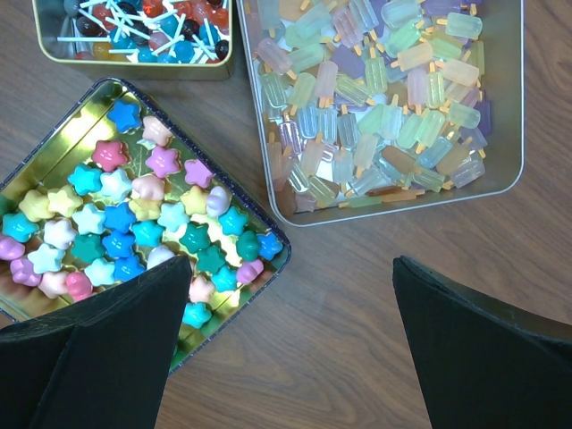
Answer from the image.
What's the range from the camera to pixel x=186, y=238?
A. 20.6 inches
B. 10.8 inches
Answer: B. 10.8 inches
Depth estimate for pixel x=199, y=81, please.
A. 5.0 inches
B. 46.5 inches
C. 22.1 inches
D. 10.5 inches
Answer: D. 10.5 inches
For this image, determine the depth of pixel x=23, y=327.
A. 6.0 inches
B. 12.5 inches
C. 2.9 inches
Answer: C. 2.9 inches
Which is farther from the spot the photo was taken from, pixel x=104, y=301 or pixel x=66, y=172?
A. pixel x=66, y=172
B. pixel x=104, y=301
Answer: A. pixel x=66, y=172
how about pixel x=435, y=232, is it farther than 5 inches from the camera
A. No
B. Yes
Answer: B. Yes
